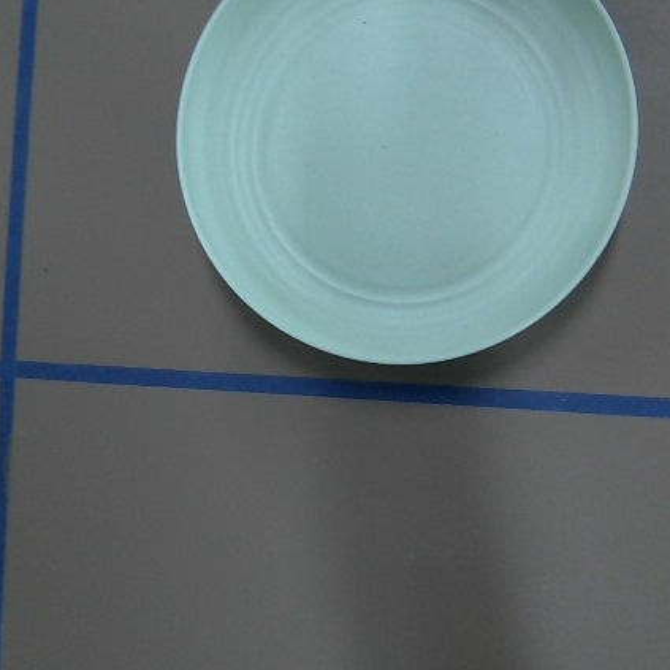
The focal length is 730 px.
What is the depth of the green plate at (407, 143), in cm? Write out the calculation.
Actual span ≈ 23.0 cm
Opposite edges: (176, 151), (635, 151)
Span in pixels = 635 - 176 = 459 px
Distance = focal length × actual span / span in pixels = 730 × 23.0 / 459 = 36.6 cm
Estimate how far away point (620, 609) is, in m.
0.37
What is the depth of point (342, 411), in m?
0.39
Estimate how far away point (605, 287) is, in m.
0.38
